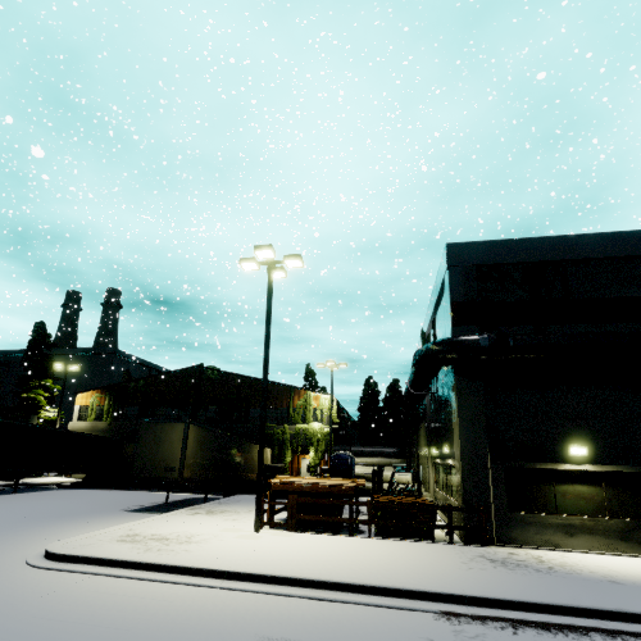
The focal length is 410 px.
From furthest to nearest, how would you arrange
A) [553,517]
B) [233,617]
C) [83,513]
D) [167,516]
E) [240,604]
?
[83,513] > [167,516] > [553,517] > [240,604] > [233,617]

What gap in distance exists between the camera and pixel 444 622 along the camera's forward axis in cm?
712

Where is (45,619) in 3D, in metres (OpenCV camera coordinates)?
(-4.61, 5.01, 6.19)

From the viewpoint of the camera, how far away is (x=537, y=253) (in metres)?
16.3

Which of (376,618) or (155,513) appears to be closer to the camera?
(376,618)

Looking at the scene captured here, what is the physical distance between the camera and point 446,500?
61.8 feet

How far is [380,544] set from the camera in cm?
1211

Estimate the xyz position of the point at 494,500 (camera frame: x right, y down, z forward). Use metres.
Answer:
(5.87, 6.20, 13.97)

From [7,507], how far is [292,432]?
64.0ft

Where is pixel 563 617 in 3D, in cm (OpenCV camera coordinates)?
(447, 552, 749)

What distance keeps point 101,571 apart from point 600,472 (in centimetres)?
1525

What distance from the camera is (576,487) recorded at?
1389cm

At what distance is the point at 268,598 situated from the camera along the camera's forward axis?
7.79 m

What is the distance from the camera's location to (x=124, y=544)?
10.5 metres

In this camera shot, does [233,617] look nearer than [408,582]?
Yes

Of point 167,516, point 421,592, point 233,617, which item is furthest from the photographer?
point 167,516

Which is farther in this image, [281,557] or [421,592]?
[281,557]

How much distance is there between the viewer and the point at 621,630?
7.08 meters

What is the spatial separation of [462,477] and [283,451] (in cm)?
2029

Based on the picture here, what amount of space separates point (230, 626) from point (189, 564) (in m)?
2.85

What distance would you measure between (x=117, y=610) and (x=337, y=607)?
160 inches

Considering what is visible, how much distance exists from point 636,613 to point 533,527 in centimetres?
645

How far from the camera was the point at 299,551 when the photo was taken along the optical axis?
10.6 meters
